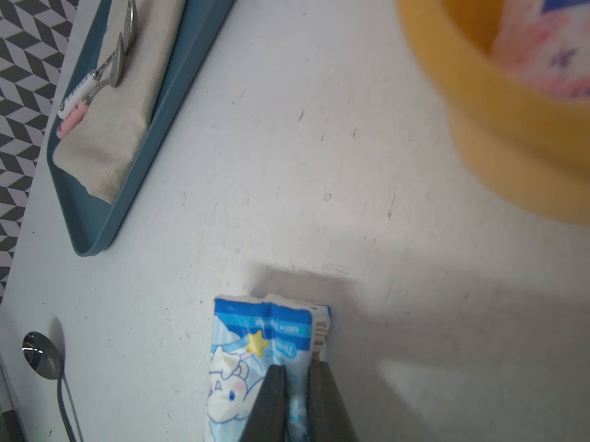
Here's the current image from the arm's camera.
Prompt: Does the gripper lie to the right of the pink pack located at [538, 30] in the frame? Answer yes or no.
Response: no

Prompt: To put the pink pack located at [538, 30] where the pale blue pack located at [270, 330] is, should it go right or left in the photo?
Response: left

Prompt: If the gripper travels 0.047 m the way it's pointing, do its fingertips pass the point level with the pink pack located at [538, 30]? Answer yes or no.
Response: yes

Prompt: Relative to the photo, should the pink pack located at [538, 30] be pushed down or up so it arrives at the pale blue pack located at [270, 330]?
Response: down

